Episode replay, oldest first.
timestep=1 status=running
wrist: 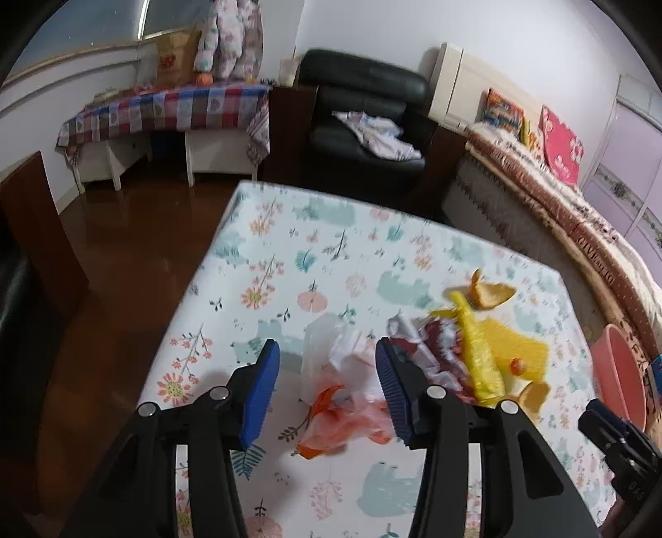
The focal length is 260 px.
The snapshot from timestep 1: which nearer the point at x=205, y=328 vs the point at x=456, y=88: The point at x=205, y=328.
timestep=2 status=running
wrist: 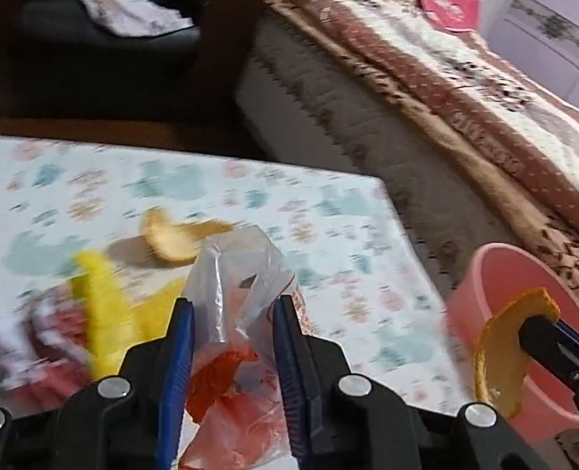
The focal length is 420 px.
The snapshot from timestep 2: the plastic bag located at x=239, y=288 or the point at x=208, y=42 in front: The plastic bag located at x=239, y=288.
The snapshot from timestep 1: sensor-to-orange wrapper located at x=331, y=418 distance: 11.7 centimetres.
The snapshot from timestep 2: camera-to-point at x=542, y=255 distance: 59.5 centimetres.
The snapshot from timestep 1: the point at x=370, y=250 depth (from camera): 25.5 centimetres.
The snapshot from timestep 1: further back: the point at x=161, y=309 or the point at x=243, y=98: The point at x=243, y=98.
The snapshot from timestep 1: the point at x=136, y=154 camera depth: 112.0 centimetres.
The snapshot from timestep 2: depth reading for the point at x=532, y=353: 17.1 centimetres.
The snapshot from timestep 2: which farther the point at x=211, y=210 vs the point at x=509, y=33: The point at x=509, y=33.
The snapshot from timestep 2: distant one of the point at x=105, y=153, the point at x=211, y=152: The point at x=211, y=152.
